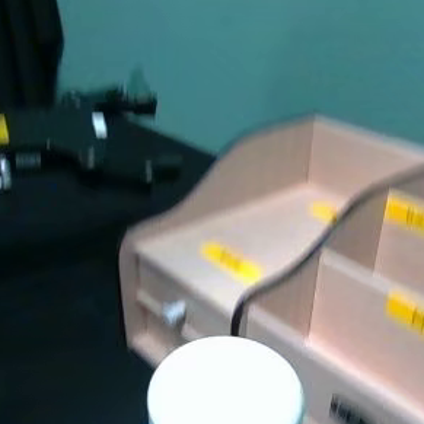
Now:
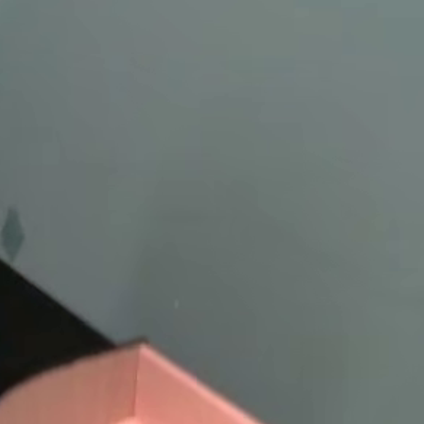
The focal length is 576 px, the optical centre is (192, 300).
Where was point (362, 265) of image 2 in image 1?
out of view
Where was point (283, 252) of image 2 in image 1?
[414, 49]
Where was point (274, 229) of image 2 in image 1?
[405, 29]
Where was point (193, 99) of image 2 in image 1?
out of view
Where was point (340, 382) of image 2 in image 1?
out of view
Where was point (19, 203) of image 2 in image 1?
[143, 59]
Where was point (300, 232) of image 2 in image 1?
out of view
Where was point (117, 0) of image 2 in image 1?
out of view
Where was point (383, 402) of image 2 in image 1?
out of view
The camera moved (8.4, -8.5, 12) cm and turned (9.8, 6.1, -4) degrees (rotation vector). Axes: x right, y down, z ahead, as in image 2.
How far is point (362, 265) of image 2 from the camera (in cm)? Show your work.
Match in image 1: out of view, so can't triangulate
Estimated depth ≈ 38.8 cm
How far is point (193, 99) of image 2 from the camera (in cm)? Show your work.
Match in image 1: out of view, so can't triangulate
Estimated depth ≈ 47.5 cm
